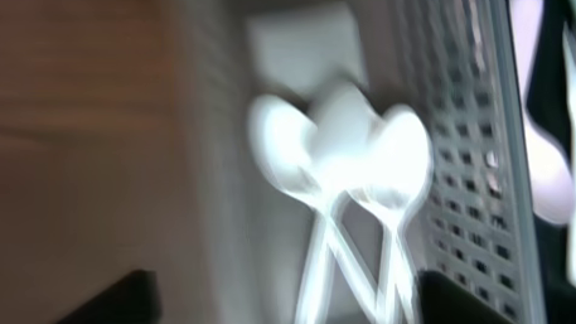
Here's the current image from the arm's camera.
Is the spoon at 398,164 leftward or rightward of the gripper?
For alignment with the spoon at 398,164, the direction of travel is right.
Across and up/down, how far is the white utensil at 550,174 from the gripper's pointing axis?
Aligning the claw with the white utensil at 550,174 in the tool frame takes 167 mm to the right and 55 mm down.
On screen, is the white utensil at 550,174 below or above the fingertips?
The white utensil at 550,174 appears above the fingertips in the 2D image.
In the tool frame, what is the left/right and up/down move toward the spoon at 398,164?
The in-plane displacement from the gripper axis to the spoon at 398,164 amounts to 74 mm to the right and 52 mm down.
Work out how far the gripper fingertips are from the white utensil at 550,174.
The gap from the gripper tips to the white utensil at 550,174 is around 232 mm.
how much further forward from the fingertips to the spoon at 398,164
The remaining forward travel before the fingers are even with the spoon at 398,164 is 159 mm.
